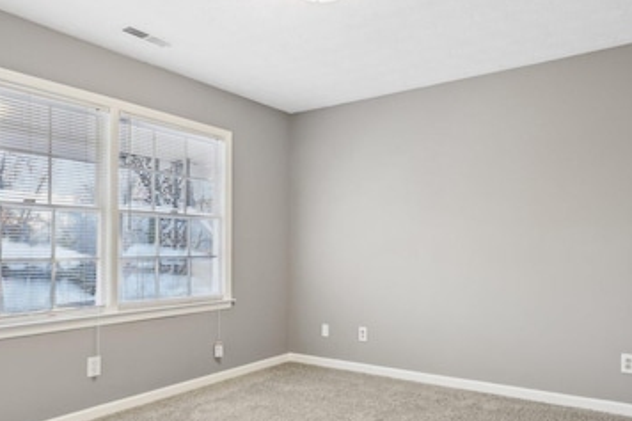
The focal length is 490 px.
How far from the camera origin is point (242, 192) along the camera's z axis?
4616 millimetres

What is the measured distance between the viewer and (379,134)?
14.9ft

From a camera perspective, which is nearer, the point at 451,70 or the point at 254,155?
the point at 451,70

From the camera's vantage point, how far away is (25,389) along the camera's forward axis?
3.08m

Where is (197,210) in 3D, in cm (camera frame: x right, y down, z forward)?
(-97, 2, 429)

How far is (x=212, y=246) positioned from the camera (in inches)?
173

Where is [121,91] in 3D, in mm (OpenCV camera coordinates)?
(-1365, -825, 3774)

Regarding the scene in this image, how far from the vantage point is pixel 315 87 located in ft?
14.5

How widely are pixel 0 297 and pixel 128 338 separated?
0.86 m

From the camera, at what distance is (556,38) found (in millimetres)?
3250

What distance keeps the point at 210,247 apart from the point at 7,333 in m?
1.66

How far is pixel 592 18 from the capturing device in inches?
117

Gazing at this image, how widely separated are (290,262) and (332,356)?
41.7 inches

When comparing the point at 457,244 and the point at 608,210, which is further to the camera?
the point at 457,244

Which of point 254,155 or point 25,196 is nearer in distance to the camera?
point 25,196

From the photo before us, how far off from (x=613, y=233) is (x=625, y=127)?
739 mm

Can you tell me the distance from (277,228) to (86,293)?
1.96 m

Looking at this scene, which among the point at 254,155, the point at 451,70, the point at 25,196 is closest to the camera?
the point at 25,196

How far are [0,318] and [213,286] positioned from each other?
1.64 metres

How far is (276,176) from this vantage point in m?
4.99

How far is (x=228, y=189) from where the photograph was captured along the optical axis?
14.6 feet

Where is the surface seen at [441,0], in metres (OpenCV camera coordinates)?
(0.72, -1.17, 2.85)

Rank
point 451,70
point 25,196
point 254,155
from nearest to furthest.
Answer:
point 25,196 < point 451,70 < point 254,155
